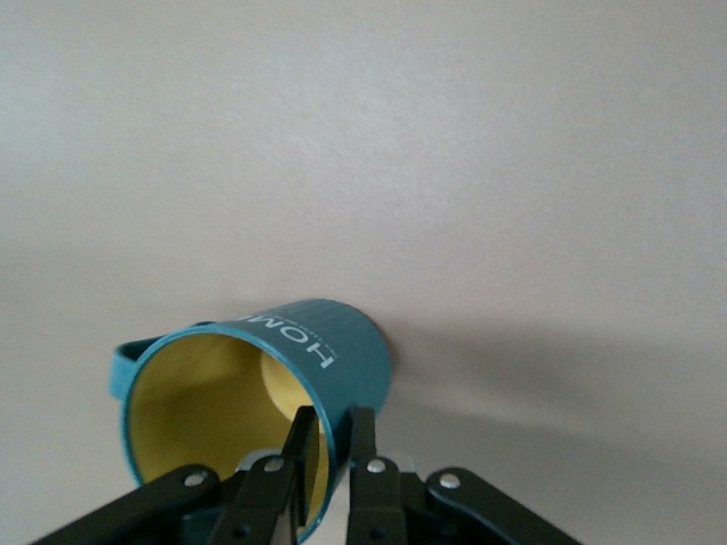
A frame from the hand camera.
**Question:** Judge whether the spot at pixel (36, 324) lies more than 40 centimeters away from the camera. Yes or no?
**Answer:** No

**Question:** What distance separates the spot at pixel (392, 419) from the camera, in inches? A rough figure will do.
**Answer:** 9 inches

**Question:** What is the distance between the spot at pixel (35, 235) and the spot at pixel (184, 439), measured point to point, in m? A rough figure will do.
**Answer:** 0.17 meters

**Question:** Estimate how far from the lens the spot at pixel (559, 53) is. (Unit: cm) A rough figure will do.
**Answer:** 21 centimeters

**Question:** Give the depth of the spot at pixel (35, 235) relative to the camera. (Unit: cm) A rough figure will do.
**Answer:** 27 centimeters

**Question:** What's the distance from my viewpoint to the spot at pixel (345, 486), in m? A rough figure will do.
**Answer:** 0.25 meters

